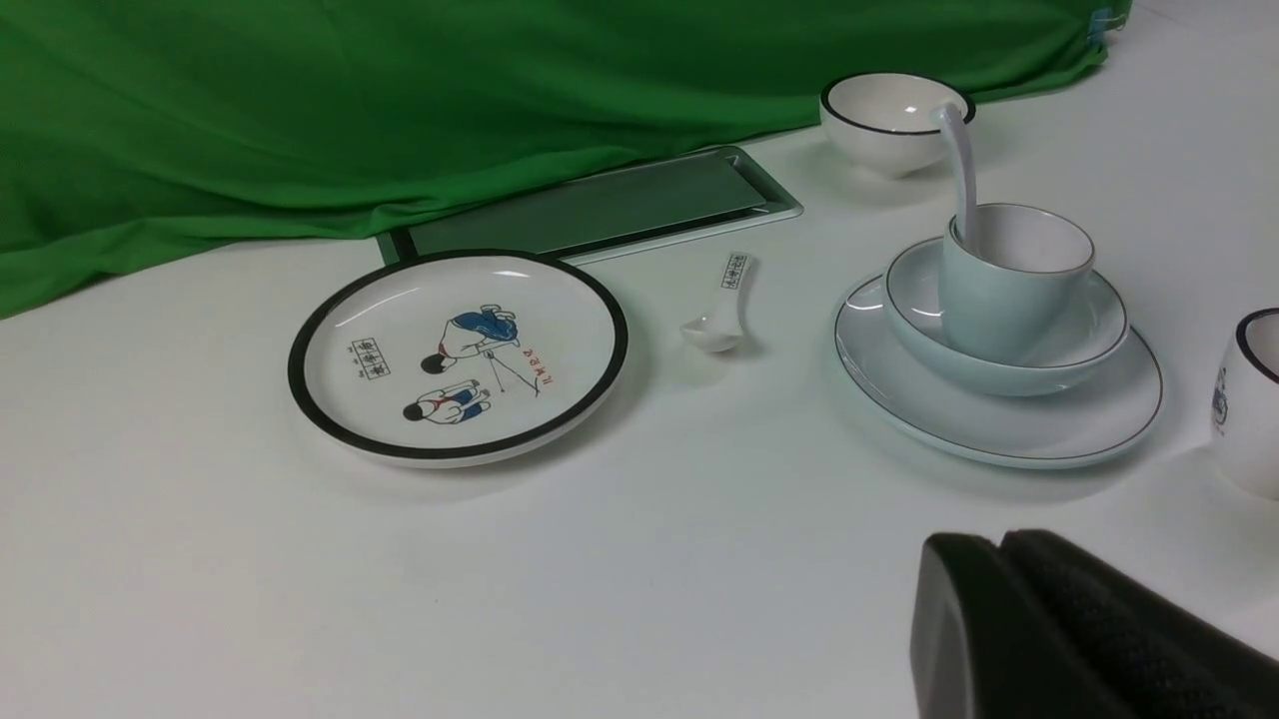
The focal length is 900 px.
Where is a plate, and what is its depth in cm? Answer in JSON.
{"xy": [460, 356], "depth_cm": 53.2}
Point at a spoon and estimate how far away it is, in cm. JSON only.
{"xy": [943, 116], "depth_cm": 47.1}
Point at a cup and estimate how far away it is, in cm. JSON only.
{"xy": [987, 316], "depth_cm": 47.5}
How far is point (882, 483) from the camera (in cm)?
46.2
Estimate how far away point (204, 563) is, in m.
0.43
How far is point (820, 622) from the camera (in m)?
0.40
